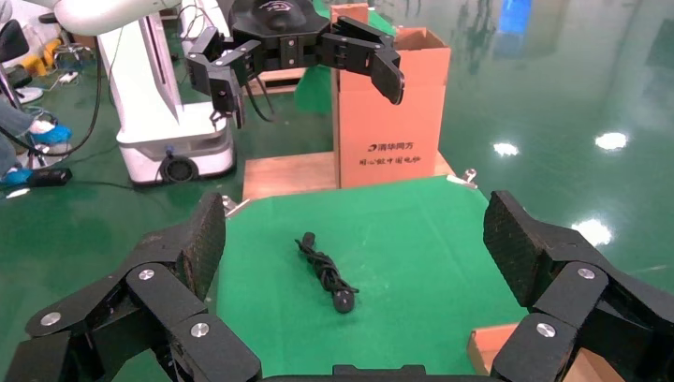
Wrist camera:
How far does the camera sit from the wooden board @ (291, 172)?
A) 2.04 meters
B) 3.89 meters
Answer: A)
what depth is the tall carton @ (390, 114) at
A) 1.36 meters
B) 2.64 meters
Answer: A)
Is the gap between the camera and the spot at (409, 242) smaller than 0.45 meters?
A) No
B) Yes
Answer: A)
